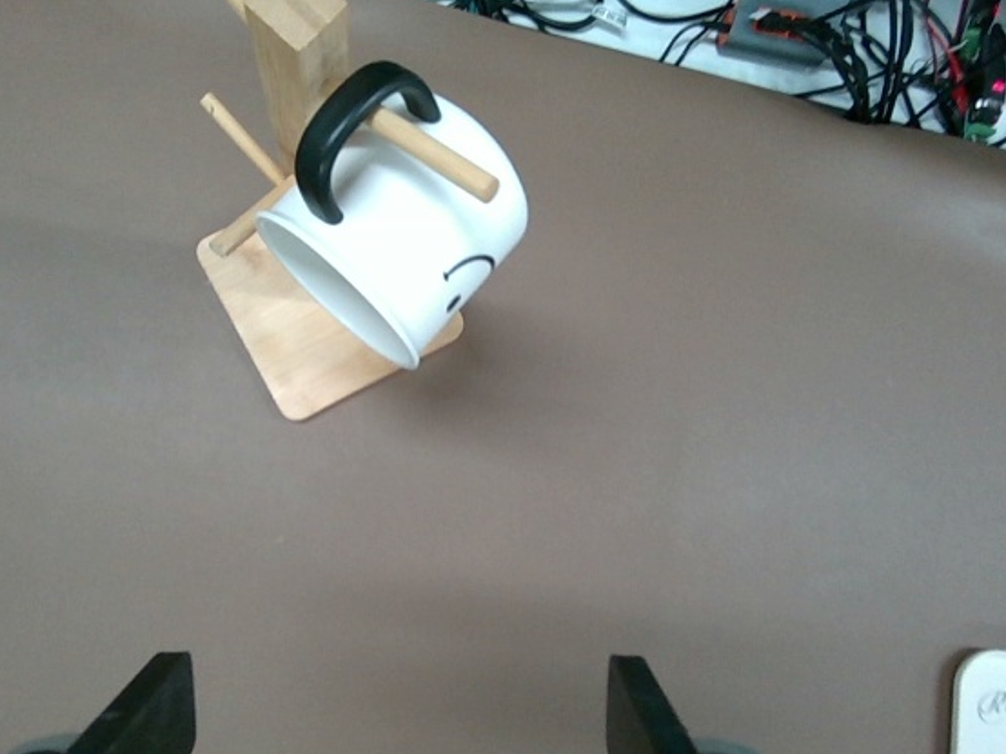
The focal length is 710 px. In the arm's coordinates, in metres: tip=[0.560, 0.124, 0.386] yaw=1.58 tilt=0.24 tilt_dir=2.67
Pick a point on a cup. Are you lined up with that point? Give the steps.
Cup: pixel (393, 248)
Going straight down, the gripper lands at: (378, 569)
Offset right in the picture: about 0.002 m
Offset up in the picture: about 0.145 m
Picture right, in the arm's axes = (cos(yaw), sin(yaw)) = (cos(1.58), sin(1.58)) = (-0.009, 1.000)
Picture up, in the arm's axes = (-sin(yaw), cos(yaw)) = (-1.000, -0.009)
Move = offset right * picture right + offset up * picture up = 0.002 * (-0.009, 1.000) + 0.145 * (-1.000, -0.009) = (-0.145, 0.001) m
Goal = tip + move = (0.560, 0.124) + (-0.145, 0.001) = (0.415, 0.125) m
Distance to move = sqrt((-0.145)^2 + 0.001^2) = 0.145 m
Lined up (within 0.02 m)? 0.145 >= 0.02, so no
